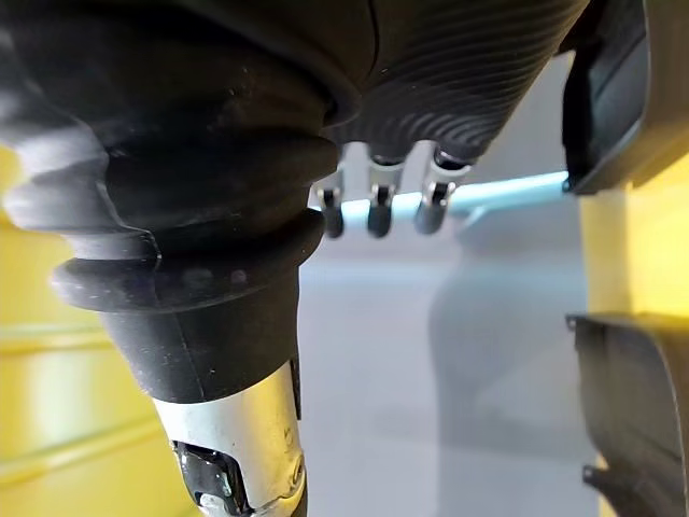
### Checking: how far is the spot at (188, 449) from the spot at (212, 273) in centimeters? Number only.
5.2

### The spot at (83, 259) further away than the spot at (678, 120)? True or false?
false

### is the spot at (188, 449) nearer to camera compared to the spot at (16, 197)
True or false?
false

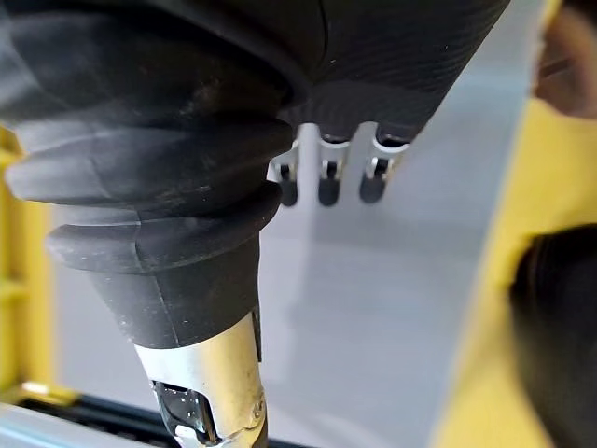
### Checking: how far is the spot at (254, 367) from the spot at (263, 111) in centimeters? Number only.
8.0

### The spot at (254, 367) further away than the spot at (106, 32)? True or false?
true

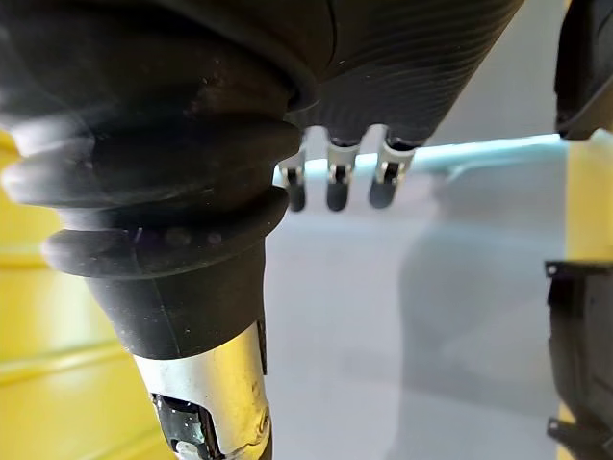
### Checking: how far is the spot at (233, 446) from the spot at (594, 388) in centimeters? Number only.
21.3

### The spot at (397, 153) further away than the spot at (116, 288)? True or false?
true

